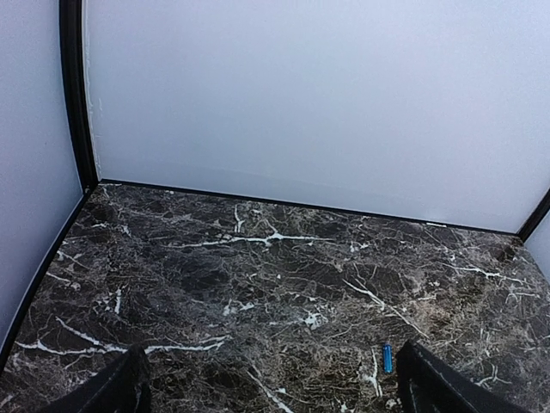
**Question:** Checking: how far is the point at (263, 120) from my camera right now? Tell me briefly.
**Answer:** Somewhere near 0.491 m.

**Question:** Of the point at (449, 200) and the point at (188, 62), which sits deeper in the scene? Answer in a sentence.
**Answer:** That's the point at (449, 200).

**Question:** What is the depth value of the point at (389, 76)? Answer in a sentence.
**Answer:** The point at (389, 76) sits about 0.437 m away.

**Question:** If I'm looking through this camera, how far away is the point at (136, 253)? Tell me briefly.
**Answer:** Depth: 0.414 m.

**Question:** Tell me the distance between the camera and the point at (399, 270). Tell me briefly.
**Answer:** Depth: 0.482 m.

**Question:** Depth estimate for the point at (504, 238), please. Tell me briefly.
**Answer:** Close to 0.633 m.

**Question:** how far away is the point at (188, 62) from the point at (389, 76)
Tell me briefly.
**Answer:** Estimated: 0.334 m.

